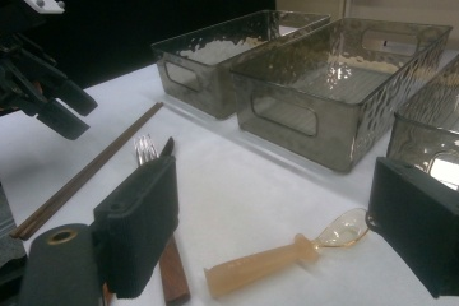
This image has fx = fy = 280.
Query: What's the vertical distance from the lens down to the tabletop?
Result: 18.9cm
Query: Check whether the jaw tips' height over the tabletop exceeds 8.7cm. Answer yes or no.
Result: Yes
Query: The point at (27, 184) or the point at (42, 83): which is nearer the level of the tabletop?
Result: The point at (27, 184)
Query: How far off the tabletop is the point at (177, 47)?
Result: 6.3cm
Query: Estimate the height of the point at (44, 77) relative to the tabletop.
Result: 9.4cm
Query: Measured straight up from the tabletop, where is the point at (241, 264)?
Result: 1.5cm
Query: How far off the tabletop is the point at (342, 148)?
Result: 3.2cm
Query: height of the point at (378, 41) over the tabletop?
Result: 4.8cm
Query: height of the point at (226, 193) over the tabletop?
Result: 0.0cm
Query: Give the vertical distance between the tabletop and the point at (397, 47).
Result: 4.2cm
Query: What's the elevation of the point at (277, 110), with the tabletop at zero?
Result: 4.2cm
